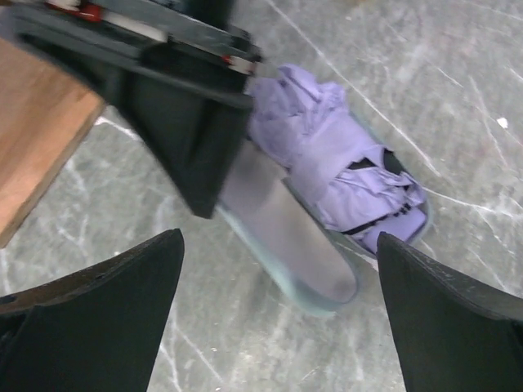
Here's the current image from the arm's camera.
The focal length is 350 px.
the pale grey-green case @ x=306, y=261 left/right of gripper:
right
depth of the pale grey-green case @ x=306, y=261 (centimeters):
30.1
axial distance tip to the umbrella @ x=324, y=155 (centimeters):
11.2
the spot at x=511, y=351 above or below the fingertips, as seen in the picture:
below
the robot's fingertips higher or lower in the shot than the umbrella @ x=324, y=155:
lower
